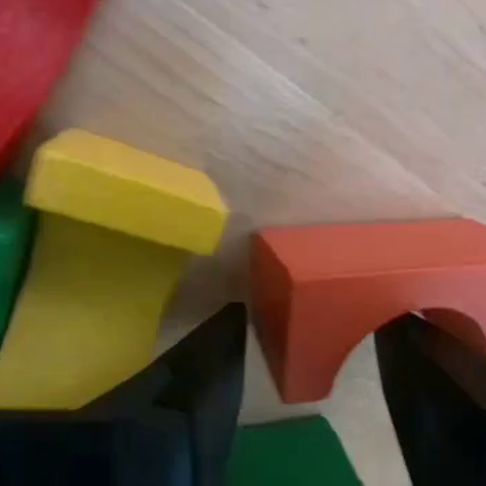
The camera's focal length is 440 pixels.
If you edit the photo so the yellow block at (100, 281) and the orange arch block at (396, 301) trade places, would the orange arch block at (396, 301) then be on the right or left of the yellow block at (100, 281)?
left
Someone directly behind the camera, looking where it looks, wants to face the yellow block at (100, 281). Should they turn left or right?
left
